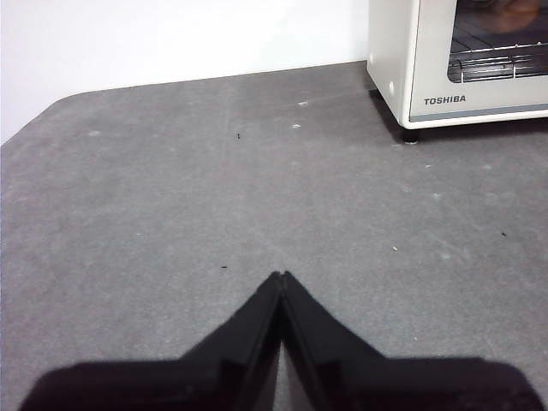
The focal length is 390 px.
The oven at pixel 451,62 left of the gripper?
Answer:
No
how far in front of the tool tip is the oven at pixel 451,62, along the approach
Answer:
12in forward.
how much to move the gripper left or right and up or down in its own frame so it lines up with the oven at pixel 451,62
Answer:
6in right, 3in up.
